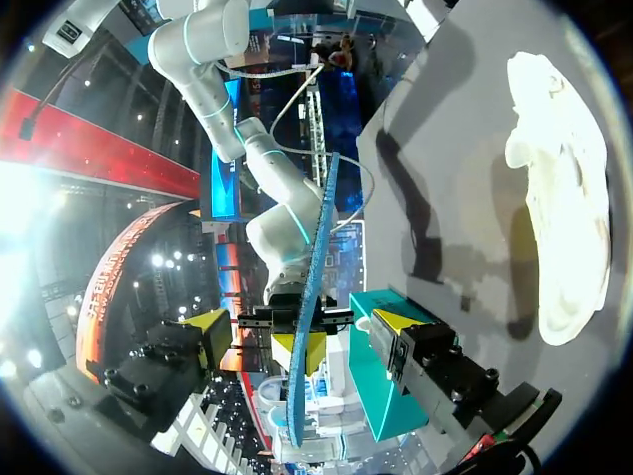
Operator: Estimate the distance that separates the point at (348, 98) and the point at (393, 150). Answer in centimetres. Tell me briefly.
Robot: That's roughly 242 cm.
Operator: At what distance from the camera does the point at (180, 187) appear? Answer in centimetres. Tell me briefly.
Robot: It's 386 cm away.
Operator: What's the distance between the point at (395, 72) and the point at (298, 160)? Answer in centimetres. Tell me briefly.
Robot: Straight line: 154 cm.
Operator: Can you measure the point at (190, 286) to the point at (180, 187)? Answer in centimetres. Tell me briefly.
Robot: 279 cm or so.
Operator: For this image, is the point at (393, 150) less than 20 cm away from the camera? Reply YES or NO.
Robot: NO
Operator: Tell me how far into the scene the point at (298, 160) sits, measured from the camera. Answer in centimetres. Tell me briefly.
Robot: I'd say 244 cm.
Operator: camera to the point at (395, 72) distance pls
Answer in centimetres. Tell me briefly.
Robot: 153 cm or so.
Operator: What depth does the camera see the point at (348, 98) at? Answer in centimetres. Tell me briefly.
Robot: That's 237 cm.
